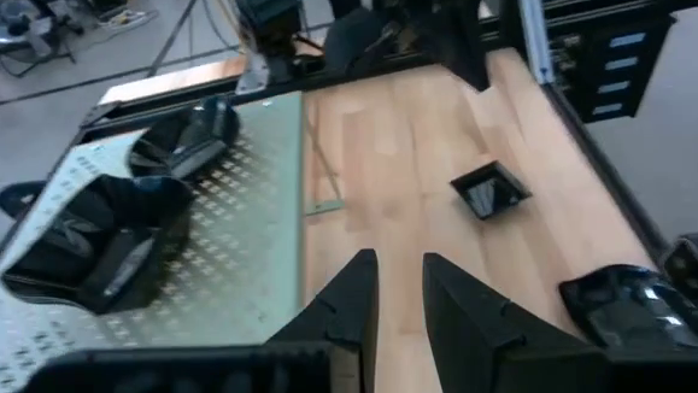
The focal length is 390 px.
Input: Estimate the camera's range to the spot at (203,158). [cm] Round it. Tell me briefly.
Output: Around 29 cm.
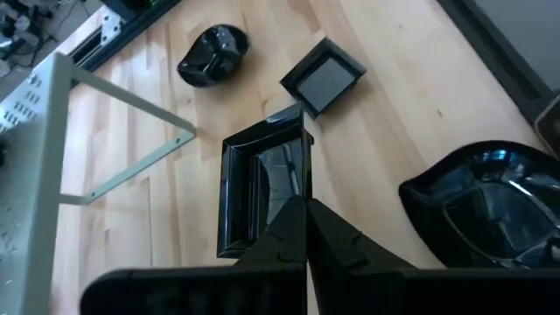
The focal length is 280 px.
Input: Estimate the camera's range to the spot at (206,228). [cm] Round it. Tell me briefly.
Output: Around 29 cm.
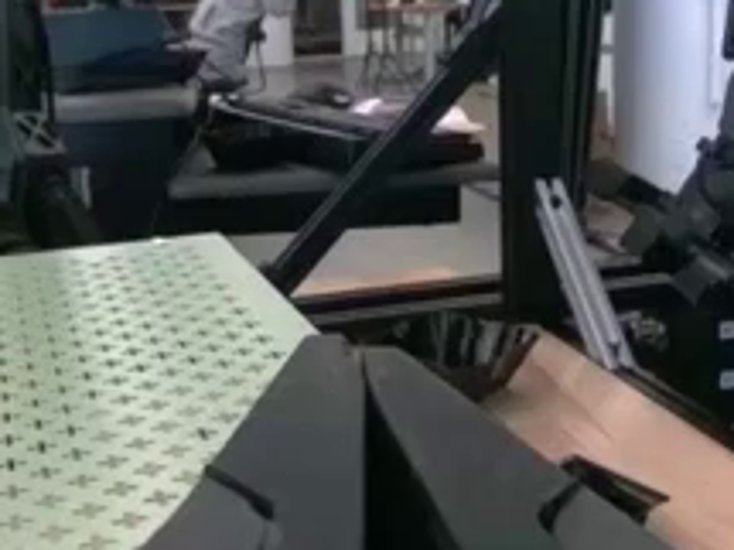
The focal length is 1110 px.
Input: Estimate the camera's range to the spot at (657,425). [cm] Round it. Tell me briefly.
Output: Around 54 cm.
